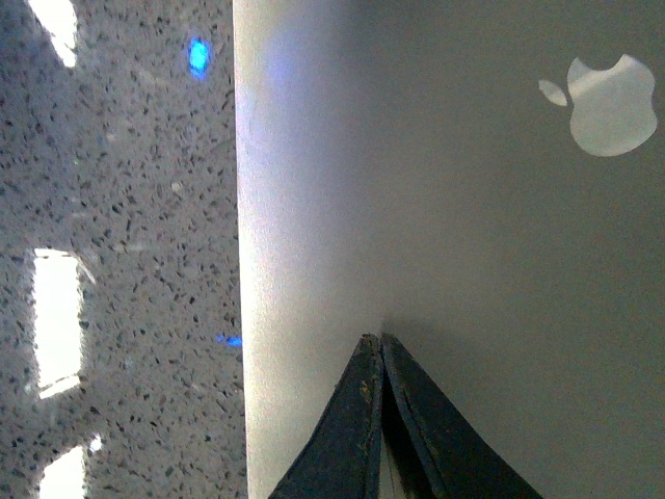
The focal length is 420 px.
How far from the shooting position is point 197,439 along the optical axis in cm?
12.2

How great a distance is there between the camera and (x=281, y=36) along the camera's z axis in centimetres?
11.6

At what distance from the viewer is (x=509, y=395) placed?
0.351 ft

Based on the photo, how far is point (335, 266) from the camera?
0.11 meters

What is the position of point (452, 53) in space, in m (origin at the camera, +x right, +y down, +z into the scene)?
(0.032, -0.053, 0.108)

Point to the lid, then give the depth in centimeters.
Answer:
(468, 230), 10.8 centimeters

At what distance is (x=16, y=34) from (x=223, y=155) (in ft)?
0.23

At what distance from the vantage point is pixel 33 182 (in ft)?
0.39

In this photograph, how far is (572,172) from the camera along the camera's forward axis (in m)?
0.11

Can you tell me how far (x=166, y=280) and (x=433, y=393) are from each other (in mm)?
83

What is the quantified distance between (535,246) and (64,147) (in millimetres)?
137

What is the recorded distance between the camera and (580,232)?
0.361ft

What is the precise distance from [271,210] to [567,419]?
97 millimetres

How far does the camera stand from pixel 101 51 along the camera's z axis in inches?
4.84

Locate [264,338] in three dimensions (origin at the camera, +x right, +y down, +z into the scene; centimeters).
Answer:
(-1.9, 2.4, 11.7)
